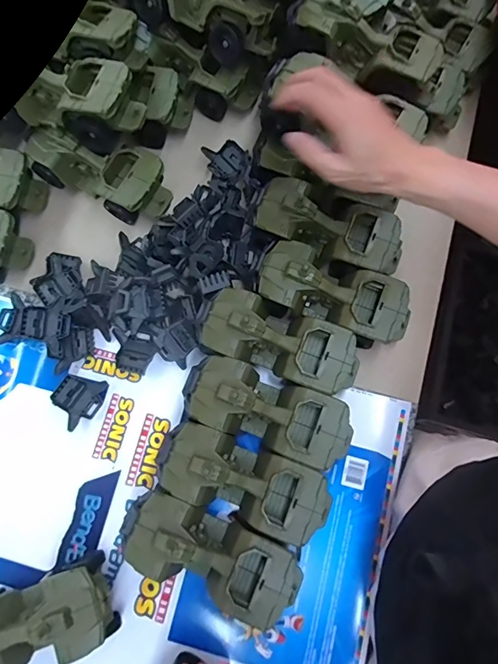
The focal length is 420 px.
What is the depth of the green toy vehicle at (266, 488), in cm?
47.4
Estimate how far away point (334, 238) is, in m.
0.496
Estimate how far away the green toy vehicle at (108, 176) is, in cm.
55.0
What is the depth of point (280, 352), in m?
0.467
